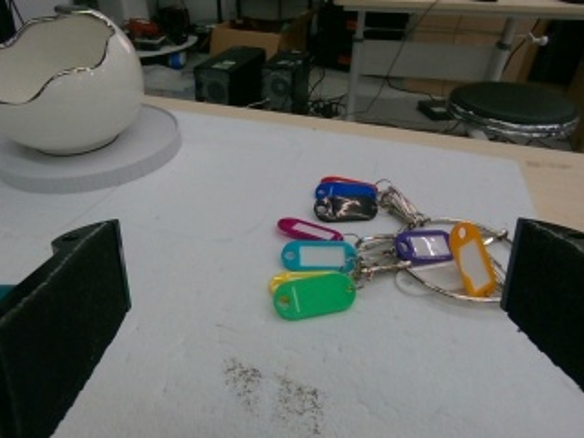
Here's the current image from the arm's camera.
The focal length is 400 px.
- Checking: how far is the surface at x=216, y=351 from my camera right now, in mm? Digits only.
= 200
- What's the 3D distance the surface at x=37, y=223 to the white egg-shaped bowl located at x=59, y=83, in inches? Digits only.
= 4.0
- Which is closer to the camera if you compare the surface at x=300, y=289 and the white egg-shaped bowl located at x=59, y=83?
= surface at x=300, y=289
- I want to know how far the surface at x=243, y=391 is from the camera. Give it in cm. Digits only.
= 18.4
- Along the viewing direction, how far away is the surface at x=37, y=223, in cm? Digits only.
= 27.7
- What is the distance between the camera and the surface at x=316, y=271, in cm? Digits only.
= 24.6
